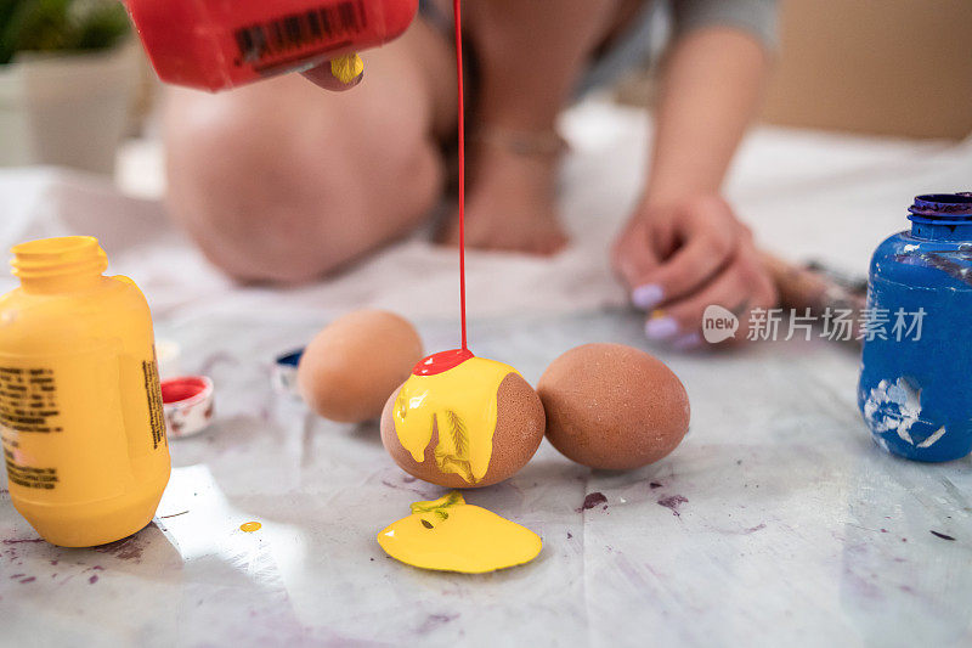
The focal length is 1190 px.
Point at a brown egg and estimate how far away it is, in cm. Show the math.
Location: (504, 438)
Edge pixels: (395, 460), (543, 421)
Apparent size = √((543 - 395)² + (460 - 421)²) = 153 px
True size ≈ 5.3 cm
Distance from the camera = focal length × true size / apparent size = 1190 × 5.3 / 153 = 41.2 cm
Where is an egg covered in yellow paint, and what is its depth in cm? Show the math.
Location: (464, 424)
Edge pixels: (382, 434), (543, 415)
Apparent size = √((543 - 382)² + (434 - 415)²) = 162 px
True size ≈ 5.5 cm
Distance from the camera = focal length × true size / apparent size = 1190 × 5.5 / 162 = 40.4 cm
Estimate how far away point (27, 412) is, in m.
0.372
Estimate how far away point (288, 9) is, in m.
0.359
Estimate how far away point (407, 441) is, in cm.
40.6
